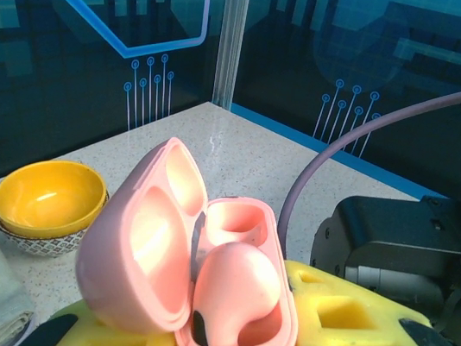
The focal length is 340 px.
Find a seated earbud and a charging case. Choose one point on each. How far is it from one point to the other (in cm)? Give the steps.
Seated earbud: pixel (236, 291), depth ≈ 5.3 cm
Charging case: pixel (135, 267), depth ≈ 4.8 cm
Difference across the image ≈ 1.6 cm
Depth difference = 5.3 - 4.8 = 0.5 cm
Straight-line distance = √(difference across the image² + depth difference²) = √(1.6² + 0.5²) = 1.7 cm
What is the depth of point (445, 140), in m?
0.61
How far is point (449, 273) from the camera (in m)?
0.16
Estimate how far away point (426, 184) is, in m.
0.65
